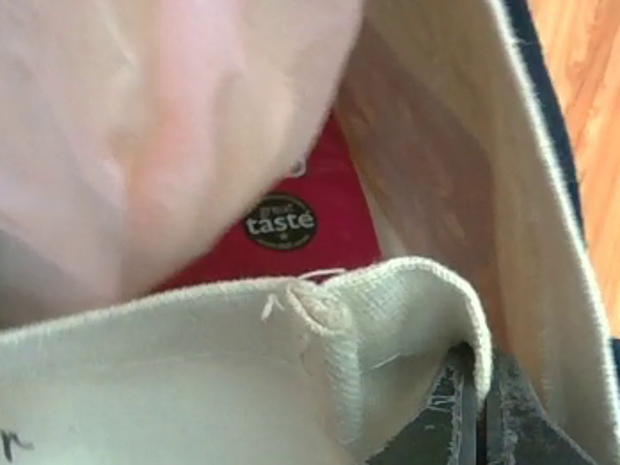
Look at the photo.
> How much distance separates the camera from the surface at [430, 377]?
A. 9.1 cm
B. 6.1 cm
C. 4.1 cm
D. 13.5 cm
D.
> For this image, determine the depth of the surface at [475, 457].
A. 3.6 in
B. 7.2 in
A.
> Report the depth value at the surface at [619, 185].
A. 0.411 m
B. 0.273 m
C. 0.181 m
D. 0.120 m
A.
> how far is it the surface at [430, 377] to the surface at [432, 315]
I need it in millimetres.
14 mm.
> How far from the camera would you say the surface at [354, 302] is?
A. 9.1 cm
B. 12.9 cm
B.
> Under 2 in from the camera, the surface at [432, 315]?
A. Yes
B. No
B.
